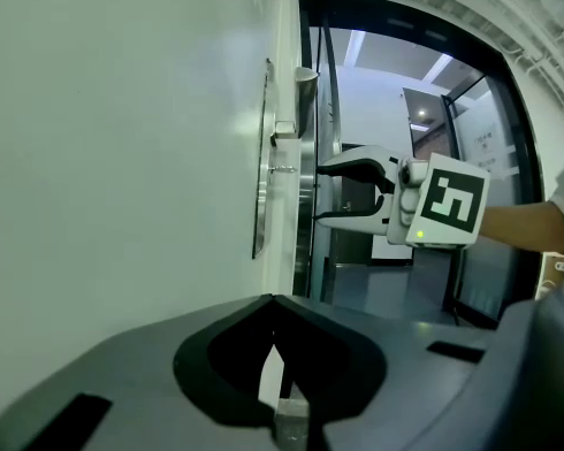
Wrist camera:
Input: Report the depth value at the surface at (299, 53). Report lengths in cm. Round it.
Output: 38
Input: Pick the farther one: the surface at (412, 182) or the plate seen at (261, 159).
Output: plate seen at (261, 159)
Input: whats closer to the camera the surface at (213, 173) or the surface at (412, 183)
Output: surface at (213, 173)
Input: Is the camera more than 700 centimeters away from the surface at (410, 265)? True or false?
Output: False
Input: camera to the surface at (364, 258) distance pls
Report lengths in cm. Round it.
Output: 326
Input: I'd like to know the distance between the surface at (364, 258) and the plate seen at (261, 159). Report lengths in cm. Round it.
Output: 352
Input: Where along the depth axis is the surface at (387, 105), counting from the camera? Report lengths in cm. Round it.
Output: 306
